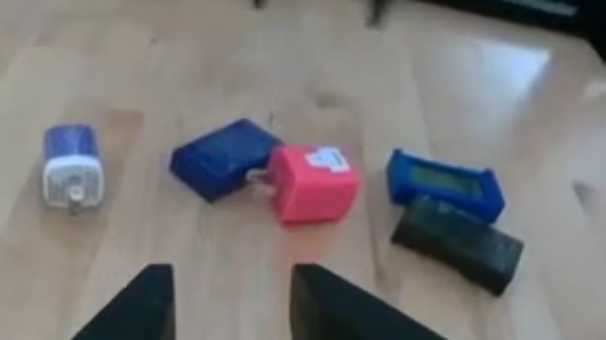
Input: Which one is more in the foreground, point (x=554, y=218) or point (x=431, y=60)? Format: JSON
Output: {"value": "point (x=554, y=218)"}
Input: What distance separates point (x=431, y=208) from point (x=34, y=170), in cm? Format: JSON
Output: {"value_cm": 21.9}
Input: Point (x=210, y=265) vs point (x=431, y=208): is the first one nearer the camera? Format: JSON
Output: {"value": true}
Input: Is it more than 18 centimeters from the camera to point (x=296, y=138)? Format: JSON
Output: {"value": true}
Input: Along the viewing direction, how far away is point (x=427, y=121), in cm? Format: JSON
Output: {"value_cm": 50.3}
Input: For this image, is point (x=34, y=170) less than 60 centimeters away from the camera? Format: JSON
Output: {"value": true}
